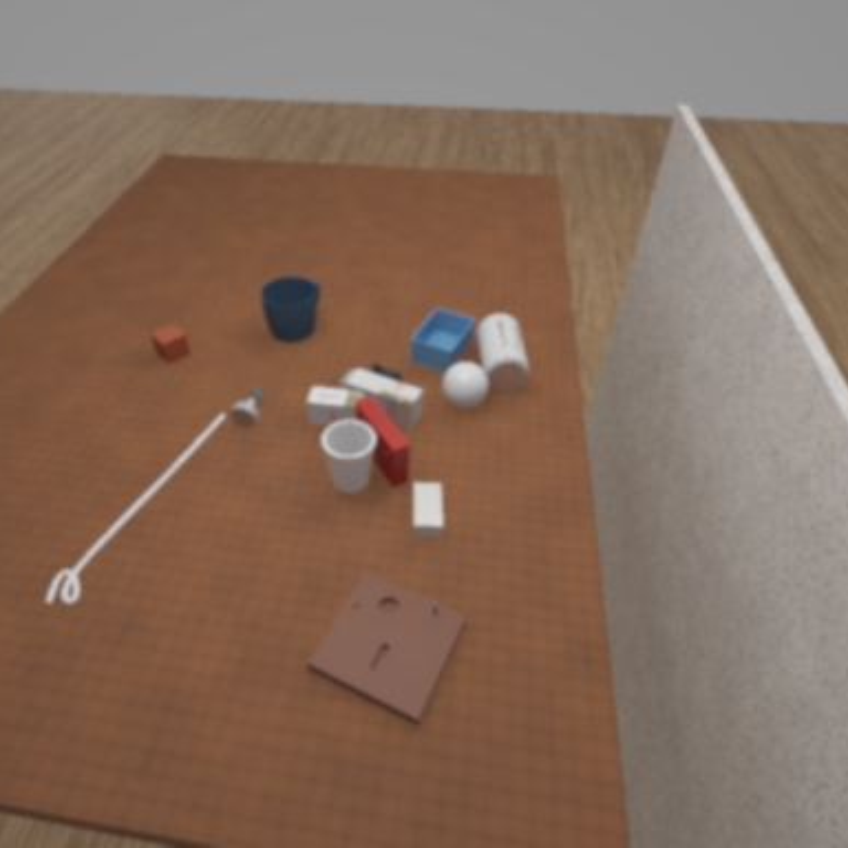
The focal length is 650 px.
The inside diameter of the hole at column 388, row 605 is 2.1 centimeters.
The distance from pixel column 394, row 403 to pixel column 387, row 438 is 11.0 centimeters.
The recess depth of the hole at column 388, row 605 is 0.9 centimeters.
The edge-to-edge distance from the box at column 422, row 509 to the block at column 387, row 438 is 2.2 centimeters.
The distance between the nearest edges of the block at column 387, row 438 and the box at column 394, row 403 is 3.5 centimeters.
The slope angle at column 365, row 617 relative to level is 1°.
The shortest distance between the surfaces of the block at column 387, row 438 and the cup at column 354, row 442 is 0.9 centimeters.
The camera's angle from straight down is 47°.
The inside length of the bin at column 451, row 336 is 9.4 centimeters.
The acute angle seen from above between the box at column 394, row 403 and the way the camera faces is 67°.
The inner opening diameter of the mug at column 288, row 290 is 8.9 centimeters.
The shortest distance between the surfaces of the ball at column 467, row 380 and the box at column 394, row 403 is 3.7 centimeters.
